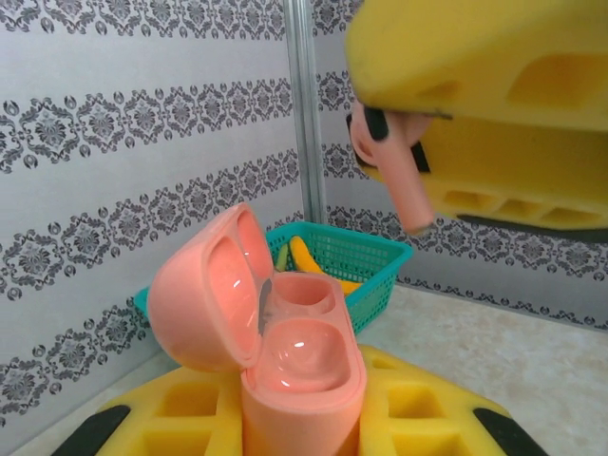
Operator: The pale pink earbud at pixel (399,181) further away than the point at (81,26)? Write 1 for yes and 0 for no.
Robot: 0
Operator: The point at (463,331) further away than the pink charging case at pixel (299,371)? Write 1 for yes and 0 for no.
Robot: 1
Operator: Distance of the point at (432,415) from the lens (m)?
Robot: 0.065
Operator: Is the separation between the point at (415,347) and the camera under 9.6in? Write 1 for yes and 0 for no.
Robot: 0
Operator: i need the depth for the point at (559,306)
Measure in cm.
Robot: 60.3
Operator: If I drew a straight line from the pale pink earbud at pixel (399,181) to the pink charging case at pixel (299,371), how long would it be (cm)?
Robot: 3.8
